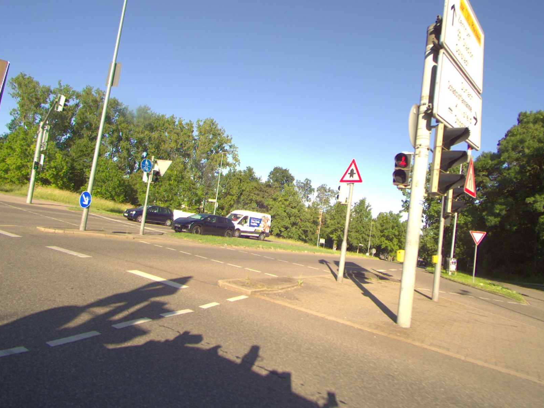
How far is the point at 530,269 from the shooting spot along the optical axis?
28280 millimetres

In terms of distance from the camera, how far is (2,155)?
6110 cm

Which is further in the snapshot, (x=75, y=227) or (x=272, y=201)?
(x=272, y=201)

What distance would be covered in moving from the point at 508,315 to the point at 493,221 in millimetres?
17007

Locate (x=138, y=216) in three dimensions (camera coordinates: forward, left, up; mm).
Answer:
(25627, 10066, -889)

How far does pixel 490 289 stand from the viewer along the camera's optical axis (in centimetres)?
1608

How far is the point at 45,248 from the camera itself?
821cm

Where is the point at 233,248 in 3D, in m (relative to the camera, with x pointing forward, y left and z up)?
(16.58, 1.88, -2.10)

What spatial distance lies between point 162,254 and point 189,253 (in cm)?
130

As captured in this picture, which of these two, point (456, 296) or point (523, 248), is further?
point (523, 248)

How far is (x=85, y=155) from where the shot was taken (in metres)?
76.7

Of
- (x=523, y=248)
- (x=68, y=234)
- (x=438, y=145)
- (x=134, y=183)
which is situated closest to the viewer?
(x=438, y=145)

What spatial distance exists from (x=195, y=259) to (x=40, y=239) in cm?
415

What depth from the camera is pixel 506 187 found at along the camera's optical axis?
90.4ft

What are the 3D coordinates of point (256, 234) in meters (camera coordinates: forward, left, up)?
(30.26, 1.42, -2.65)

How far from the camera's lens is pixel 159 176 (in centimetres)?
1609

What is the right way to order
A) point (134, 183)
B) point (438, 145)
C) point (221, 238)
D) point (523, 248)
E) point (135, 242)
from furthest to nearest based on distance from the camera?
point (134, 183) → point (523, 248) → point (221, 238) → point (135, 242) → point (438, 145)

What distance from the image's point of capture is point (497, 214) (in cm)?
2288

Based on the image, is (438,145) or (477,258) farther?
(477,258)

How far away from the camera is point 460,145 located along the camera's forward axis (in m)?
5.53

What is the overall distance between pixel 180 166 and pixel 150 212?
156 ft

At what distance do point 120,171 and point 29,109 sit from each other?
24161mm

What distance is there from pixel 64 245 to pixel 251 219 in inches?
831
